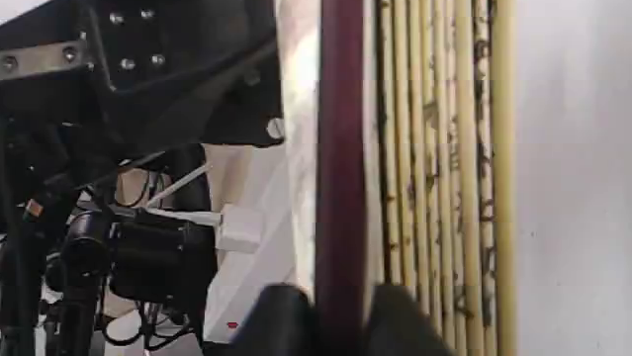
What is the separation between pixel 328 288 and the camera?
100 mm

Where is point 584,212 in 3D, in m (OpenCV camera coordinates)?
(0.090, 0.011, 0.299)

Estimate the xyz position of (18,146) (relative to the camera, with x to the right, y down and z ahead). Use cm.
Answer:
(-11.1, -1.2, 33.5)

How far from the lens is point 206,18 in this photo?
283mm

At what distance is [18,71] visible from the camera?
12.35 inches

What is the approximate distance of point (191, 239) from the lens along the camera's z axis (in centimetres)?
124.9

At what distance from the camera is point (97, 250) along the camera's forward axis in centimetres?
123.4

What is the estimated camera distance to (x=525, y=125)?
1.157 ft

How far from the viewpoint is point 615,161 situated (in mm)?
288

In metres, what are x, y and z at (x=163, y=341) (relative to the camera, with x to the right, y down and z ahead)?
(-0.240, 0.257, 1.425)

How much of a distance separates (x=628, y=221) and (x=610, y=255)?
0.01 meters

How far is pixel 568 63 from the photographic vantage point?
1.077 ft

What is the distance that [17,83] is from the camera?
1.036 ft
